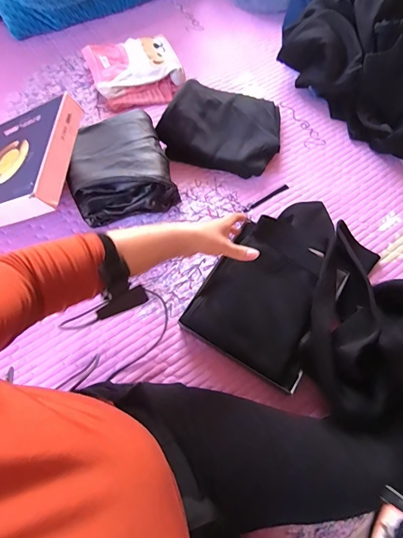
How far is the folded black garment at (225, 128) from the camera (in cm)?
80.2
